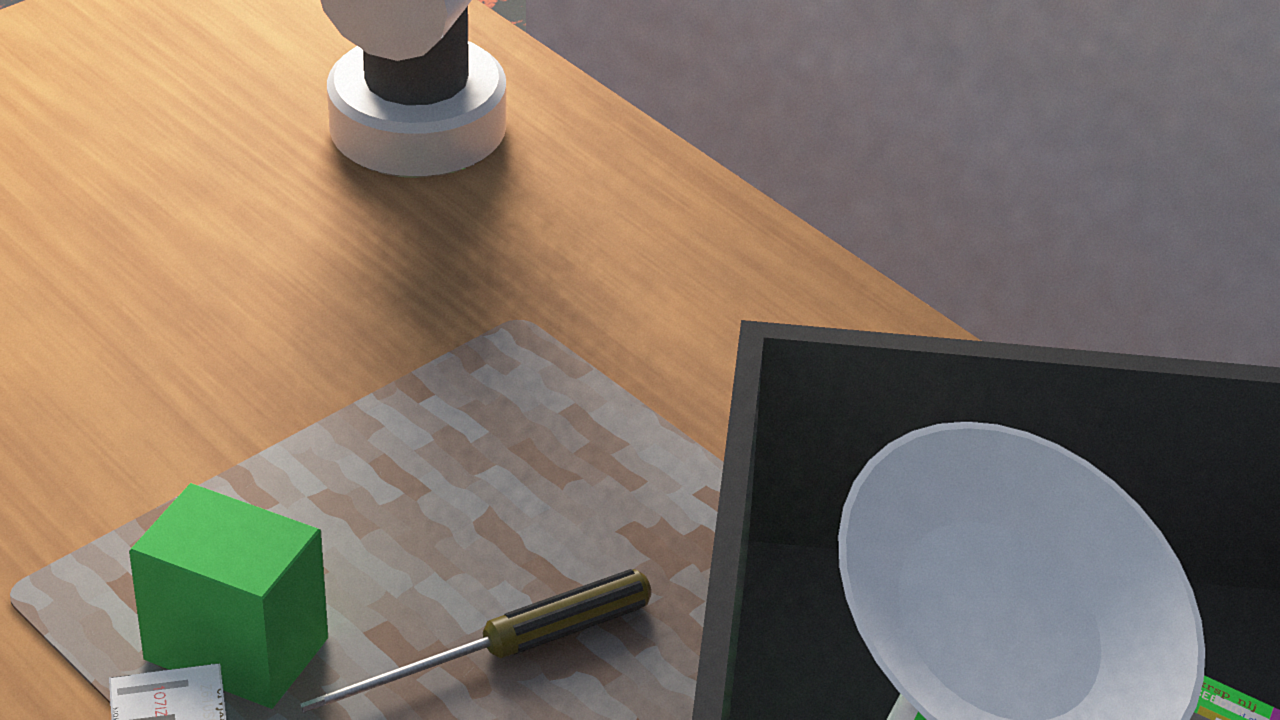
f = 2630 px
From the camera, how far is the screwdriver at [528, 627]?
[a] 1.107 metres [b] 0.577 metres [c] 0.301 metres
[a]
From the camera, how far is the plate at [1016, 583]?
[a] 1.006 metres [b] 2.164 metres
[a]
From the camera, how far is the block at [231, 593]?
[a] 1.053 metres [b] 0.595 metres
[a]
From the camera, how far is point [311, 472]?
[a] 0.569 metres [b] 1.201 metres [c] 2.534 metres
[b]
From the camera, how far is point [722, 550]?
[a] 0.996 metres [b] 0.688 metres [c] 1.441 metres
[a]
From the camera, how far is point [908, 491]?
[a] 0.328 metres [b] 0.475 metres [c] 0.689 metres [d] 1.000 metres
[d]
